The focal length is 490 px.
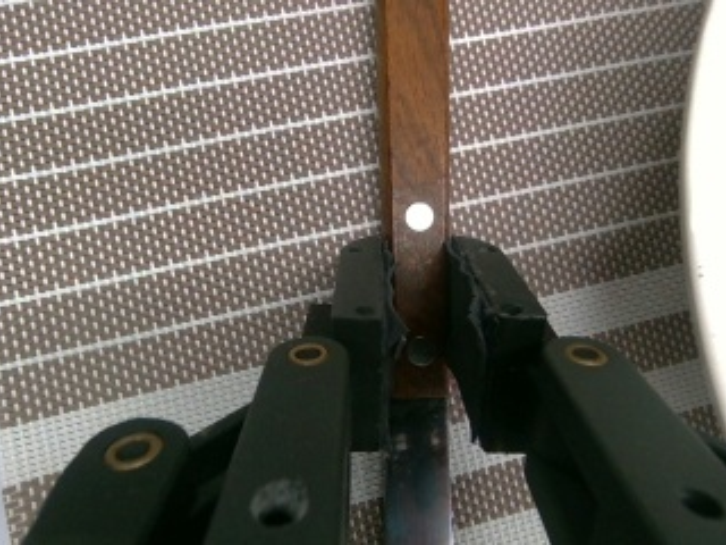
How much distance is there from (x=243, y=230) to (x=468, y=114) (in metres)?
0.06

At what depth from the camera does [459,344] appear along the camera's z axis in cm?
8.7

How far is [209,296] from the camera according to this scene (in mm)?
107

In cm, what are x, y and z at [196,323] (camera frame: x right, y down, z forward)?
(-3.6, 1.1, 10.6)

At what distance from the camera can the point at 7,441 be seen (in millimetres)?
101

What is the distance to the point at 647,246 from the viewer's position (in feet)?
0.38

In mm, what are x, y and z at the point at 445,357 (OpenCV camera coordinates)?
(16, 16, 95)

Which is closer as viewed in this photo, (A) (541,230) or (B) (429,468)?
(B) (429,468)

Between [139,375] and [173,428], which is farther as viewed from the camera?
[139,375]

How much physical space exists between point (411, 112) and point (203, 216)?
5.0cm

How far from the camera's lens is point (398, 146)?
94 millimetres

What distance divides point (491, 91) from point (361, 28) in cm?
3.4

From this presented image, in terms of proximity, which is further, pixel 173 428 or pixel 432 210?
pixel 432 210

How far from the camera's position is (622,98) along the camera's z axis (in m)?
0.12

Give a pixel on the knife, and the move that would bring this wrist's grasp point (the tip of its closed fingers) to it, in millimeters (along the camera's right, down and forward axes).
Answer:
(418, 146), offset (0, -30, -18)

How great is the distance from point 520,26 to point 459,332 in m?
0.08

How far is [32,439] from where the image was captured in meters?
0.10

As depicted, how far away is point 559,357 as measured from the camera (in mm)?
69
